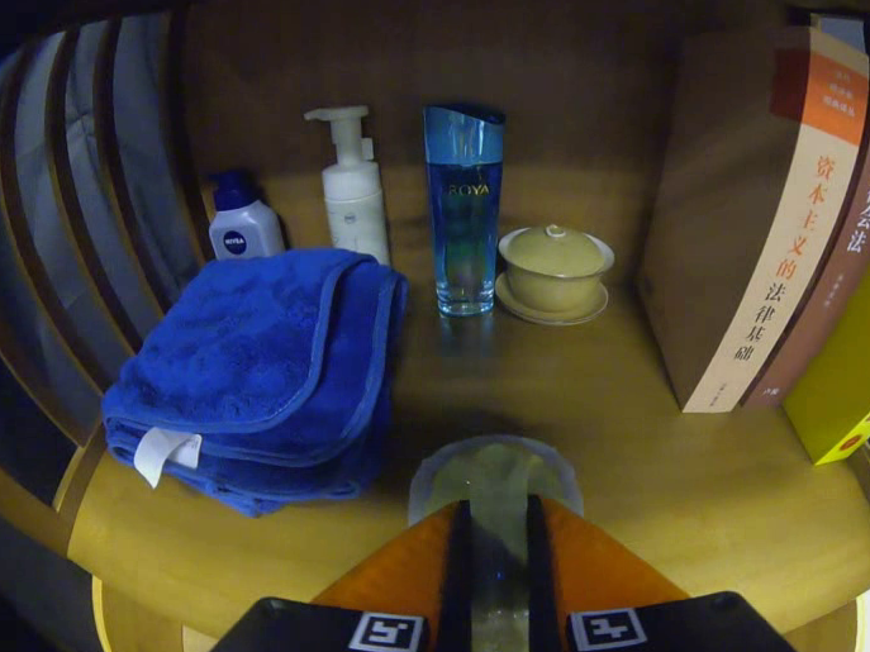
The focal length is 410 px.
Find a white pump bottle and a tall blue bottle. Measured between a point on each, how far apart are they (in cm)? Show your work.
White pump bottle: pixel (353, 194), depth ≈ 28.7 cm
Tall blue bottle: pixel (465, 210), depth ≈ 27.7 cm
Difference in the image plane ≈ 9.1 cm
Depth difference = 28.7 - 27.7 = 1.0 cm
Straight-line distance = sqrt(difference in the image plane^2 + depth difference^2) = sqrt(9.1^2 + 1.0^2) = 9.2 cm
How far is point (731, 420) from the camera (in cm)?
25.7
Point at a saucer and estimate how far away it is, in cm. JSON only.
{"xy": [552, 318], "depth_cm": 32.0}
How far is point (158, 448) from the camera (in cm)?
16.5
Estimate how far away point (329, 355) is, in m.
0.207
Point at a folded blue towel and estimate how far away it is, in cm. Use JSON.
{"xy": [255, 371], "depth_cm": 19.1}
